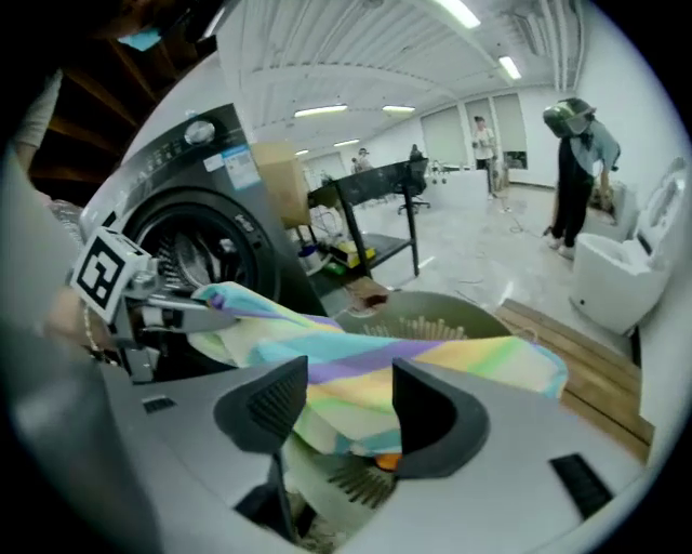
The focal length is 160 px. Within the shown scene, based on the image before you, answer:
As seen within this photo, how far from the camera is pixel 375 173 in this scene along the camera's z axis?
0.733 m

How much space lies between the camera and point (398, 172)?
2.587 feet

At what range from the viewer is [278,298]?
1.518 feet

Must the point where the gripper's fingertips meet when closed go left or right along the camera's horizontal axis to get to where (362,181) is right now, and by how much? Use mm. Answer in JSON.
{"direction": "right", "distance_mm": 75}

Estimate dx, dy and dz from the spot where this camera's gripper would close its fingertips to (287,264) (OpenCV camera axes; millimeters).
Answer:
(-168, -93, 338)

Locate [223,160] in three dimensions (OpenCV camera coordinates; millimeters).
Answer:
(-291, -274, 272)

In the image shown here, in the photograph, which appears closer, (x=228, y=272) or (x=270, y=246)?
(x=270, y=246)

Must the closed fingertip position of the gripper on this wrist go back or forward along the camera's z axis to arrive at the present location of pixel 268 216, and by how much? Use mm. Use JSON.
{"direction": "forward", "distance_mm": 269}

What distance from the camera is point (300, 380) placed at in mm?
86

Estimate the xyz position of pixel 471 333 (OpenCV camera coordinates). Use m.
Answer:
(0.206, 0.092, 0.227)

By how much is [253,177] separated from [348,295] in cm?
67.6

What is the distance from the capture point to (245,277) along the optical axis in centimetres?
41.4

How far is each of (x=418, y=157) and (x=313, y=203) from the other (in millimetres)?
2723

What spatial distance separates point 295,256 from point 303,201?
729mm

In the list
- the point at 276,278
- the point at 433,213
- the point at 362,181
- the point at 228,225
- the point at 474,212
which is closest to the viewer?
the point at 228,225

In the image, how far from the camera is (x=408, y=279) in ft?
4.202

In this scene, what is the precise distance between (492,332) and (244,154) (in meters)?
0.606

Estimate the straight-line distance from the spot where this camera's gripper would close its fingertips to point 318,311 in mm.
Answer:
466

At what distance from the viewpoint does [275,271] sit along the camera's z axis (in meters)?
0.435

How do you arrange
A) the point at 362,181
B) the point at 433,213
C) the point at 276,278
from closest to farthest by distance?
the point at 276,278, the point at 362,181, the point at 433,213

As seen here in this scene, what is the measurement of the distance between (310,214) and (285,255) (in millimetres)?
858

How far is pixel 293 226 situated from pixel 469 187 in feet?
9.374

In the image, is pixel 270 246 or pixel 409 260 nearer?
pixel 270 246

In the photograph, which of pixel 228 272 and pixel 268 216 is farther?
pixel 228 272

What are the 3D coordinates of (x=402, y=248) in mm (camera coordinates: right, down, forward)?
(358, -201, 1039)

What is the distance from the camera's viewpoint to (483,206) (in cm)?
213.2

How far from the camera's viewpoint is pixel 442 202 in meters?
2.569
